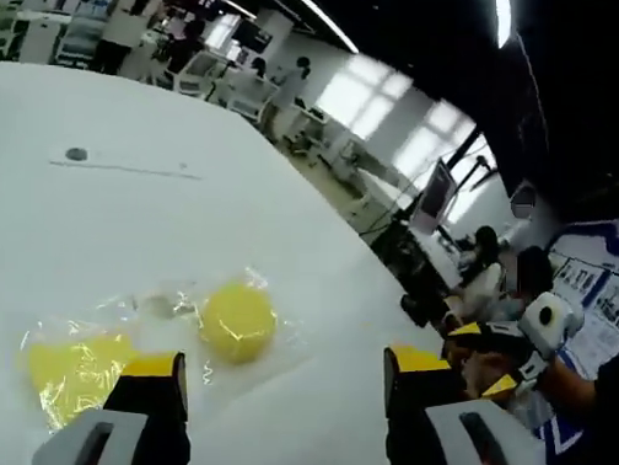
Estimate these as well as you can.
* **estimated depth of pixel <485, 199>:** 3592 mm.
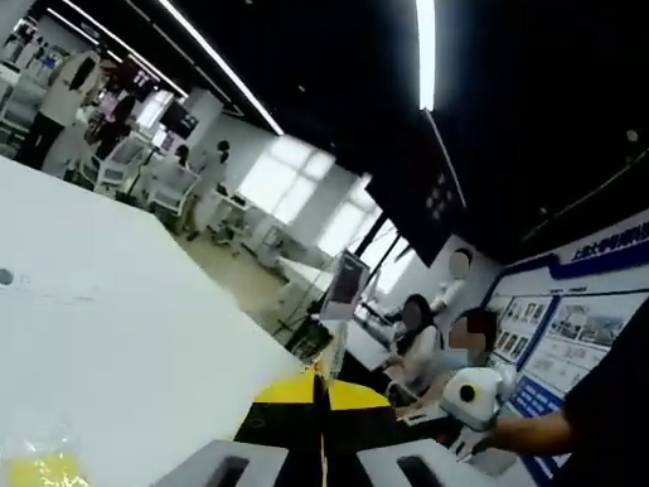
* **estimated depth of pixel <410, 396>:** 1331 mm.
